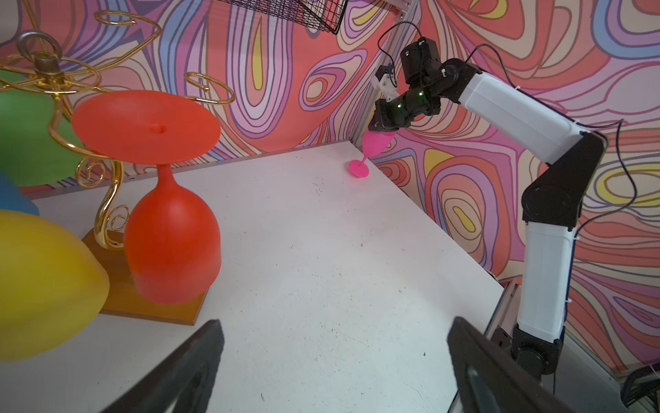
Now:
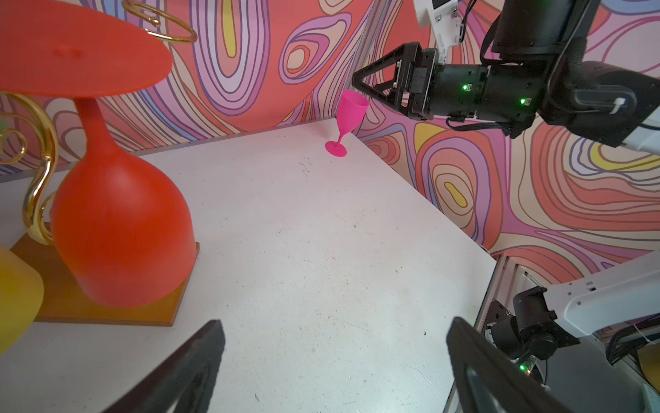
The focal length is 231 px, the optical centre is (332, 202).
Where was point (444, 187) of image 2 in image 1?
[452, 211]
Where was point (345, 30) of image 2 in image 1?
[361, 63]
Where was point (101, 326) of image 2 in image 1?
[137, 320]
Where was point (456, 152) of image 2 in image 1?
[464, 178]
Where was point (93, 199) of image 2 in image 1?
[157, 222]
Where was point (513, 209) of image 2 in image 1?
[520, 237]
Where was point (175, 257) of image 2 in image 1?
[207, 266]
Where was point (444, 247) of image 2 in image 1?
[450, 271]
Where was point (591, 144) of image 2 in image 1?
[597, 177]
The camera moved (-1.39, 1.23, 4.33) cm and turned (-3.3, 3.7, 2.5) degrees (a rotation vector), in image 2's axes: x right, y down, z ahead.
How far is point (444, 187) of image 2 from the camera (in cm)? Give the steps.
Match in image 1: (452, 211)
Lens distortion: small
Without the rotation = (452, 211) rotated by (3.3, -3.7, -2.5) degrees = (434, 193)
Parallax in x = 434 − 444 = -10 px
Pixels from centre = 434 − 332 = 102 px
Depth = (focal length × move right − pixels from centre × move ahead) ÷ parallax = (231 × (-1.39) − 102 × 4.33) ÷ (-10) = (-321.09 − 441.66) ÷ (-10) = -762.75 ÷ (-10) = 76.3 cm
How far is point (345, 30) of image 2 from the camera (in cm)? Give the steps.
Match in image 1: (361, 63)
Lens distortion: small, but non-square pixels can throw off triangulation
Estimated depth ≈ 70.8 cm
